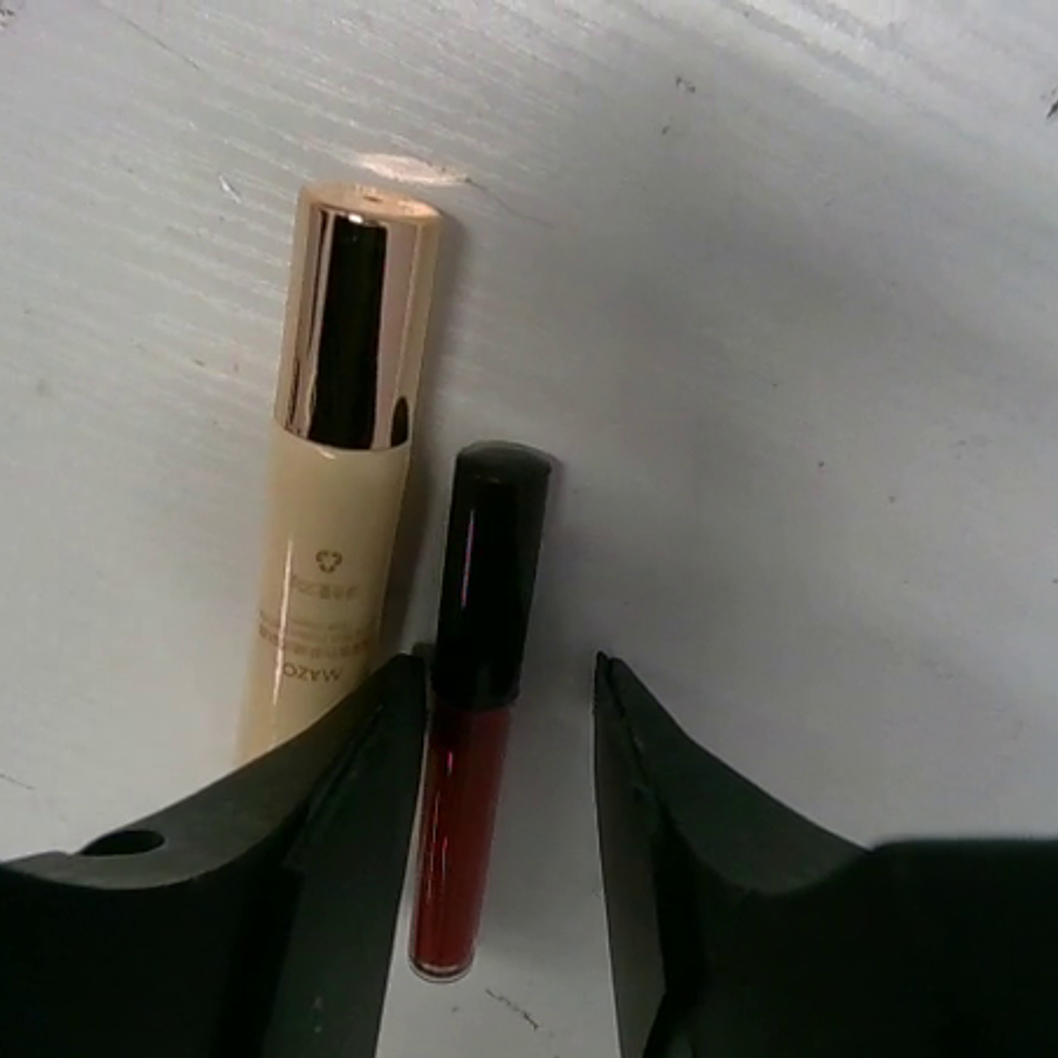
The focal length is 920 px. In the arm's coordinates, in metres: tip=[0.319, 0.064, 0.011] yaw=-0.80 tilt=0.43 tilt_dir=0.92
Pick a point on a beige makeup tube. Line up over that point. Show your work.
Beige makeup tube: pixel (366, 239)
Where the gripper would land: (507, 677)
Gap right in the picture ≈ -0.014 m
Gap up in the picture ≈ 0.068 m
Picture right, in the arm's axes = (cos(yaw), sin(yaw)) = (cos(-0.80), sin(-0.80)) = (0.697, -0.717)
Picture up, in the arm's axes = (-sin(yaw), cos(yaw)) = (0.717, 0.697)
Move = gap right × picture right + gap up × picture up = -0.014 × (0.697, -0.717) + 0.068 × (0.717, 0.697) = (0.039, 0.057) m
Target = tip + move = (0.319, 0.064) + (0.039, 0.057) = (0.358, 0.121) m
Length of the move = √(0.039² + 0.057²) = 0.069 m
Lined up to begin with (within 0.02 m)? 0.069 ≥ 0.02, so no
